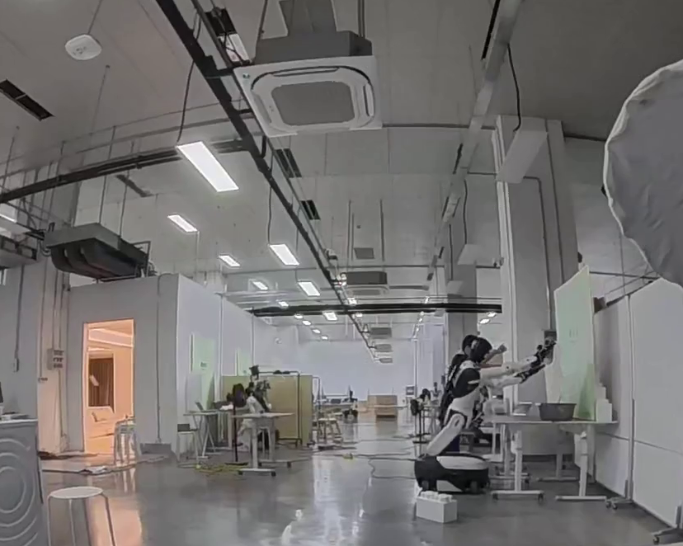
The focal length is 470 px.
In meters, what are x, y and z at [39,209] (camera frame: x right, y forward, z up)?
(-5.064, 7.095, 1.411)

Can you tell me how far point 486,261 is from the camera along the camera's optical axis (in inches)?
300.78

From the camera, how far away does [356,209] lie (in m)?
8.893

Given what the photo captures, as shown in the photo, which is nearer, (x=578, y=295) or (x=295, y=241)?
(x=578, y=295)

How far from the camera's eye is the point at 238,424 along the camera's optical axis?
254.46 inches

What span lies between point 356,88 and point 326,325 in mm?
4979

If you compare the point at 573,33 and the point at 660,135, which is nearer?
the point at 660,135

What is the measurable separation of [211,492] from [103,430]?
3731 millimetres

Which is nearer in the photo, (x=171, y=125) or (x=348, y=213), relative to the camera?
(x=171, y=125)

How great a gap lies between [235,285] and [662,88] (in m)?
7.977

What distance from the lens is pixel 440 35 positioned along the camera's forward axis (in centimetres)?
538.3

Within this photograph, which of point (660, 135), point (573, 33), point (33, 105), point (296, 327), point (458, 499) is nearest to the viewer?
point (660, 135)

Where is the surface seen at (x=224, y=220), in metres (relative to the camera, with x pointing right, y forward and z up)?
(-2.074, 8.421, 1.005)

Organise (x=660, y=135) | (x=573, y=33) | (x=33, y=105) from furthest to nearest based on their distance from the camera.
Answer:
1. (x=33, y=105)
2. (x=573, y=33)
3. (x=660, y=135)

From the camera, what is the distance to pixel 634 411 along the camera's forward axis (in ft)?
10.339

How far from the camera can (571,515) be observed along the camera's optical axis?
297.4 cm

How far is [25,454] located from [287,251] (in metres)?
6.137

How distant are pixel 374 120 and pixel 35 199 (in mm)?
6253

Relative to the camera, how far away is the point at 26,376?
654.8 cm

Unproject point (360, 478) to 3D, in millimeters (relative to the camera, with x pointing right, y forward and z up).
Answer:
(209, 4977, -2328)

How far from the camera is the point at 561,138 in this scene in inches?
265.96

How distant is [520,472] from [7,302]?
819.8 centimetres

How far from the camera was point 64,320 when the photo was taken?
7408 mm
